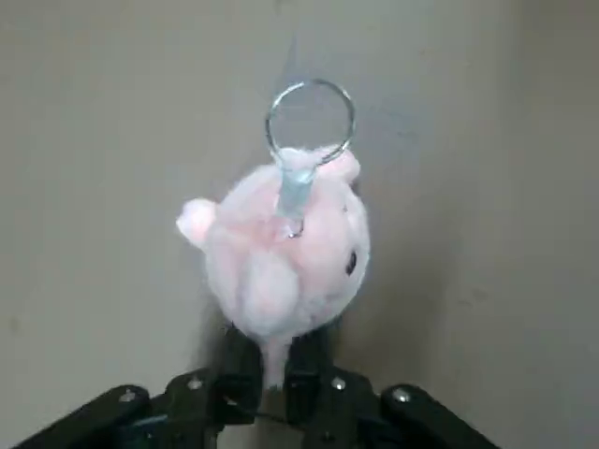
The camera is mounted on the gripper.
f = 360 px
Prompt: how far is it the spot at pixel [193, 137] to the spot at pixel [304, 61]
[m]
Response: The distance is about 0.079 m.

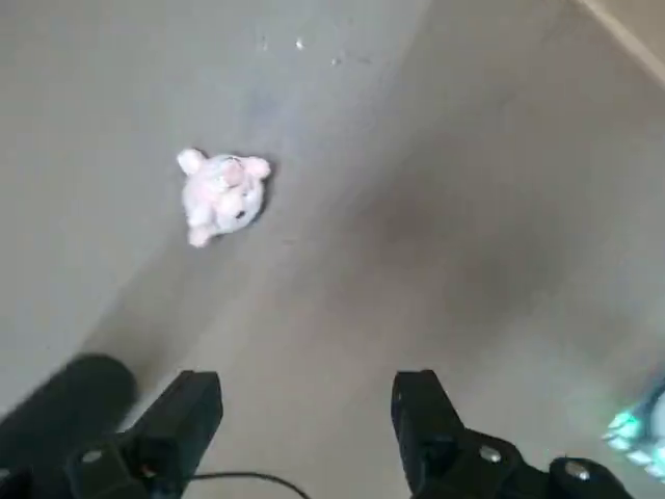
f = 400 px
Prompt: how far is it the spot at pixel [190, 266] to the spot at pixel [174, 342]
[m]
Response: The distance is about 0.097 m.

